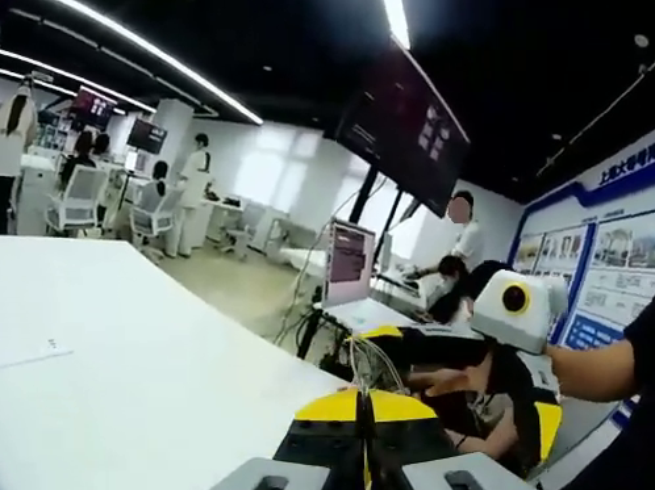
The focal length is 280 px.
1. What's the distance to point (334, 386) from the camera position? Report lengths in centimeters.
Roughly 54.3 centimeters.
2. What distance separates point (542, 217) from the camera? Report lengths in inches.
Roughly 108.0 inches.
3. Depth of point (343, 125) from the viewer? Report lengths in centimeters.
Roughly 56.4 centimeters.
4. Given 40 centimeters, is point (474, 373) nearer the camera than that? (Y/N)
Y.
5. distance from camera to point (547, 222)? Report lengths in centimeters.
Roughly 252.1 centimeters.
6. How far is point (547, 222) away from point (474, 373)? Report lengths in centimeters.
Roughly 336.6 centimeters.
